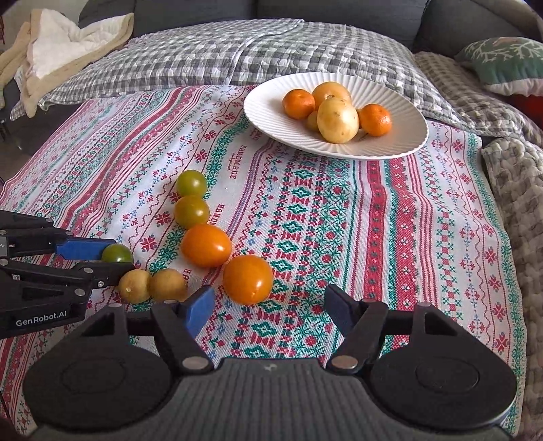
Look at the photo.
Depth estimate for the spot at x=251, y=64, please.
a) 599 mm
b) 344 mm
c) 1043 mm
b)

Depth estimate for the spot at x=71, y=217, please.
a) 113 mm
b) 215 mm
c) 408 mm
b)

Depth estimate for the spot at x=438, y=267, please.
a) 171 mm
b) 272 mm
a)

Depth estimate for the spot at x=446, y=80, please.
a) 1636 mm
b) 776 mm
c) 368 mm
c)

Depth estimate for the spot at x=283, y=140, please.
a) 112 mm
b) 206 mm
b)

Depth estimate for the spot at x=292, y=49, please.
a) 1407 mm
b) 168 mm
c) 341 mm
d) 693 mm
c)

